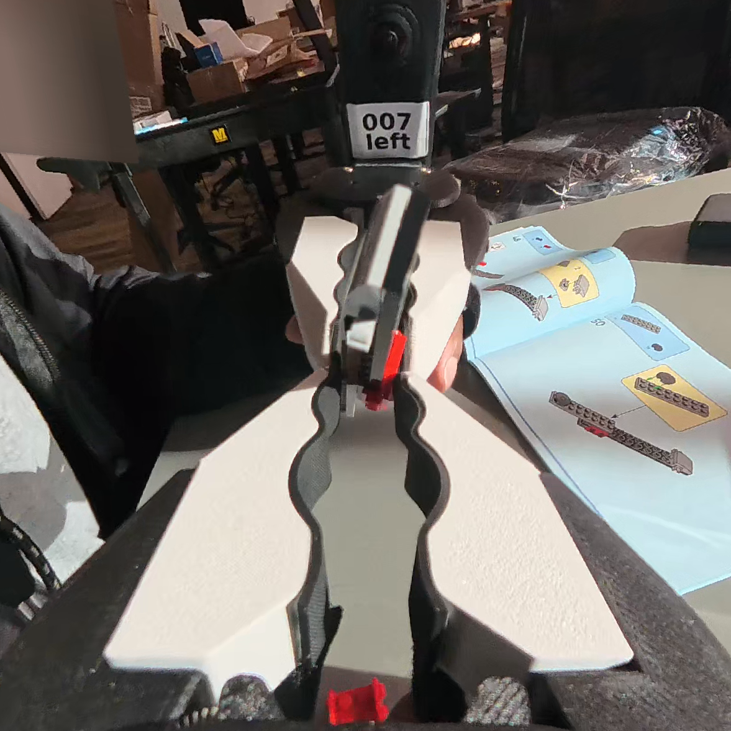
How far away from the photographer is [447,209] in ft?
0.796

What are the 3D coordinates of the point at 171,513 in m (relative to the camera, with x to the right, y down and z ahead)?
(-0.032, 0.025, 0.083)

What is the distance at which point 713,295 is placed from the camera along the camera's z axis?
348 millimetres

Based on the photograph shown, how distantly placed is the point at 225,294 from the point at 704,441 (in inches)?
11.90

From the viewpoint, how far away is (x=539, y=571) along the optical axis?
0.073 meters

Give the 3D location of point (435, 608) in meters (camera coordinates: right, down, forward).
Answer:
(0.010, 0.035, 0.067)

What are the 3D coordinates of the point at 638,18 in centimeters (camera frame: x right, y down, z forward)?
(57.9, -72.1, 113.3)

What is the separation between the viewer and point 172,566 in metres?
0.073

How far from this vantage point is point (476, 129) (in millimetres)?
3714

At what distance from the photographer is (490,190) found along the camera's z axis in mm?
959

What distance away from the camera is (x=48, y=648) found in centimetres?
6.1

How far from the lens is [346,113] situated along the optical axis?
10.08 inches

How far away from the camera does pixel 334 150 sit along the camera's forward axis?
1.720 metres
